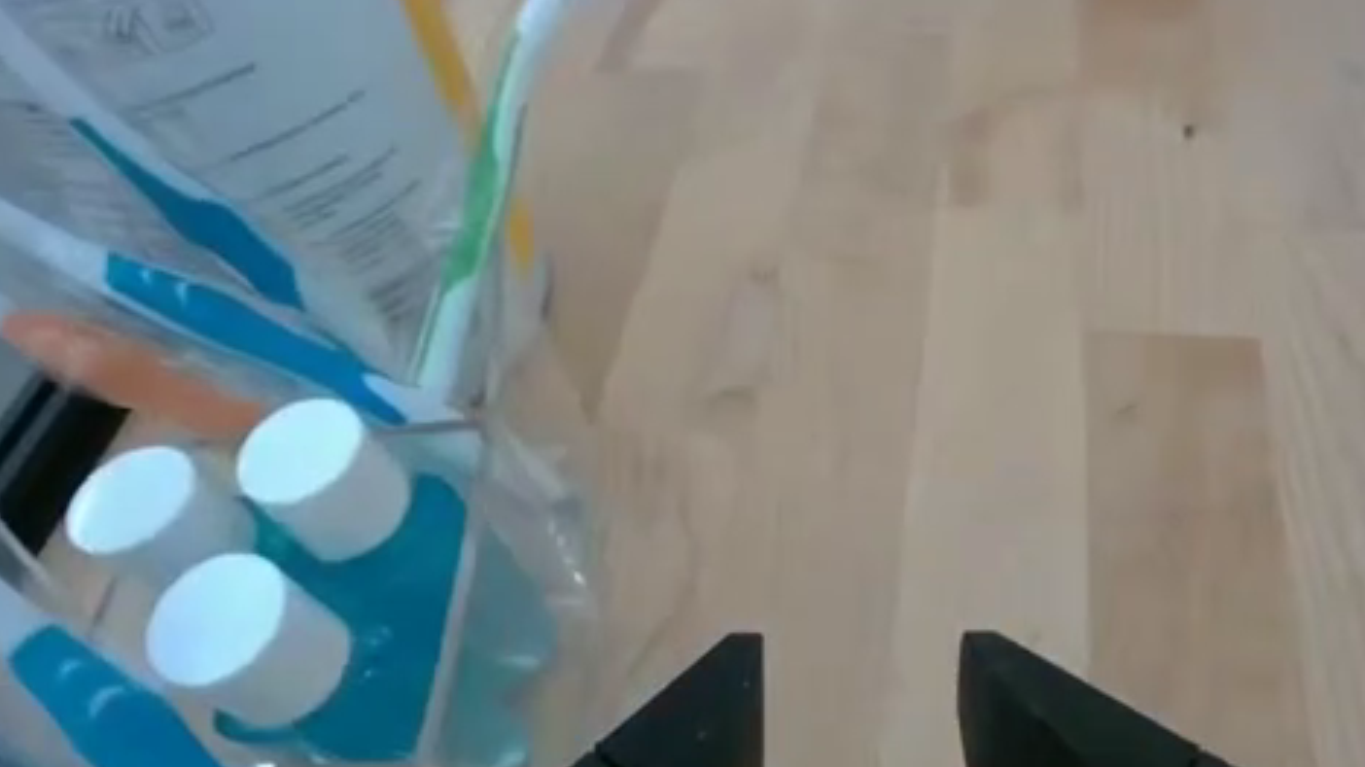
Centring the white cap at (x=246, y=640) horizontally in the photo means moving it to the right.
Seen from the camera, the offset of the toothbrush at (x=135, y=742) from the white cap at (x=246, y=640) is 0.011 meters to the left, 0.013 meters down and 0.009 meters back.
